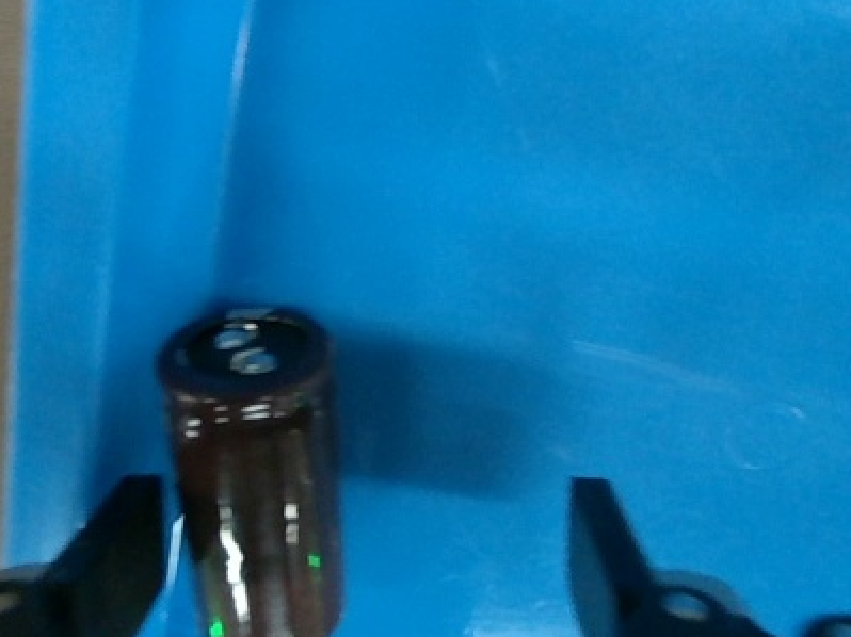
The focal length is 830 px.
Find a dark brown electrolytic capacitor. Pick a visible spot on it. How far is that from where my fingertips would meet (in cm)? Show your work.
Where the fingertips would meet: at (364, 534), depth ≈ 16.4 cm
Dark brown electrolytic capacitor: at (257, 493), depth ≈ 13.8 cm
Ahead = object depth − fingertip depth = 13.8 − 16.4 = -2.6 cm
Right of the fingertips ≈ -1.6 cm
Down from the fingertips ≈ -1.7 cm
Total distance = √(ahead² + right² + down²) = √((-2.6)² + (-1.6)² + (-1.7)²) = 3.5 cm
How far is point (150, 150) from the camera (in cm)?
12.9
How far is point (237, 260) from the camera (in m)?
0.15
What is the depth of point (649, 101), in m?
0.14
